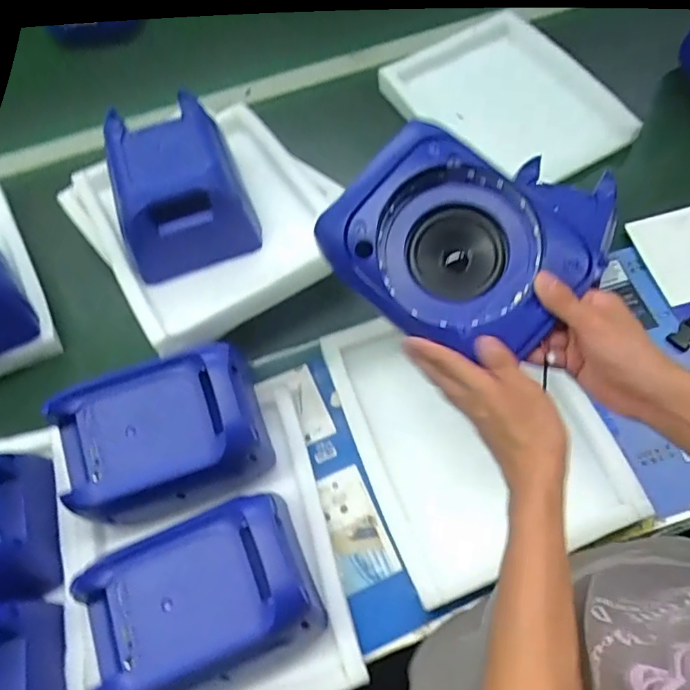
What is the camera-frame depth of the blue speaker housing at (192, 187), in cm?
72.3
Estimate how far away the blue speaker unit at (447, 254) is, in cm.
50.8
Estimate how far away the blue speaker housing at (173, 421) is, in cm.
63.1
